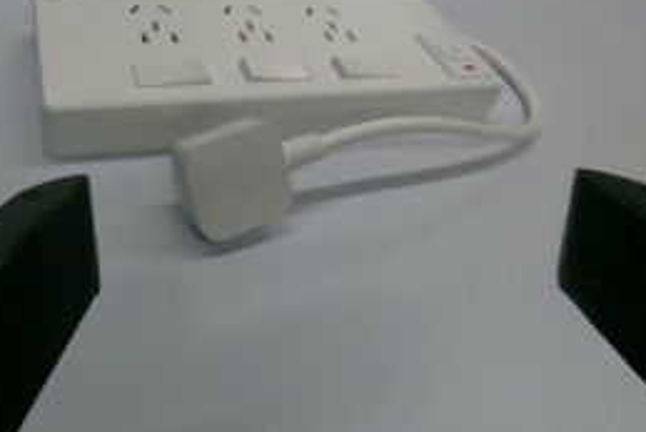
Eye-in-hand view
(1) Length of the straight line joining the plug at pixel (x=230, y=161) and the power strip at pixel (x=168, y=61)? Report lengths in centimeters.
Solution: Looks like 6.6 cm.
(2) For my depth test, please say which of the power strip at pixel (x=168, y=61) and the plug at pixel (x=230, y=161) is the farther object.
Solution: The farther one is the power strip.
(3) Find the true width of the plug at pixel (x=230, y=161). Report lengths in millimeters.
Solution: 39 mm, roughly.
